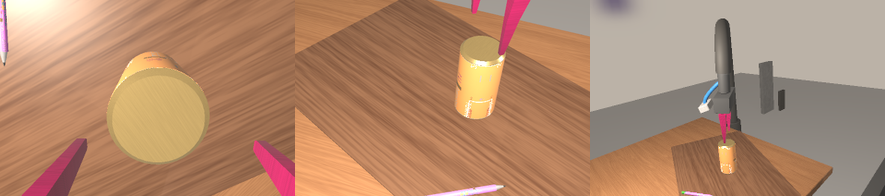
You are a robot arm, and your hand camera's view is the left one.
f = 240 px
offset to the can at pixel (157, 110), gripper frame ... 7 millimeters left; 10 millimeters up; 24 millimeters forward
the pen at pixel (0, 13) lateral offset from jaws ... 156 millimeters left
Cam-frame fingertip up/down to face the pen at pixel (0, 13) ... Up
remaining stroke from the gripper tips to the pen at pixel (0, 13) ... 135 millimeters
